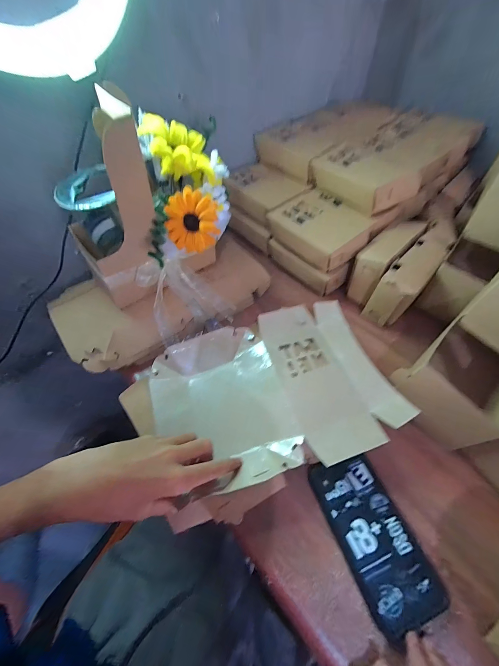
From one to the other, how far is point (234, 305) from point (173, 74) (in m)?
0.352

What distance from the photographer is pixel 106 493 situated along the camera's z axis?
219 millimetres

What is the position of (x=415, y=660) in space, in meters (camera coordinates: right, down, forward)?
(0.133, 0.263, 0.214)

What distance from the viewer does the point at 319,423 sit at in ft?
1.044

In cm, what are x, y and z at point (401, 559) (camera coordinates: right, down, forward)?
(15.0, 22.3, 26.2)

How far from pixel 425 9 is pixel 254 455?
0.890m

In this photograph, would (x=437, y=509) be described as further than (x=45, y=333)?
No

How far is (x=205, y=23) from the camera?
383 mm

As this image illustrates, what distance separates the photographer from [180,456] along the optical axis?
0.863 feet

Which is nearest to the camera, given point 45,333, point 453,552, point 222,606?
point 453,552

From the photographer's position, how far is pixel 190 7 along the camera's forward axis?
0.359m

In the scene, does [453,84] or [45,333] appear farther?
[453,84]

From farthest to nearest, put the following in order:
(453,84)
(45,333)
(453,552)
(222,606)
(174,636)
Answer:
(453,84), (45,333), (222,606), (174,636), (453,552)

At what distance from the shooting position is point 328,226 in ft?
1.443

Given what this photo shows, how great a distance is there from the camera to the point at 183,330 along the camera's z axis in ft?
1.375

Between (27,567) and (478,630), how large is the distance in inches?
33.07

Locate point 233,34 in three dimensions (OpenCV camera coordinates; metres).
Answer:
(-0.025, -0.463, 0.413)

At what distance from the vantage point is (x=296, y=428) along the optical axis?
0.320m

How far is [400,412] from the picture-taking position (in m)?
0.308

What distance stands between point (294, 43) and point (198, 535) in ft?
2.919

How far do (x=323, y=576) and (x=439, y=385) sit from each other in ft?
0.754

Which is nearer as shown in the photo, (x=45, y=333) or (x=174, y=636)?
(x=174, y=636)

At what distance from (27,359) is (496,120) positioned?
3.369 ft
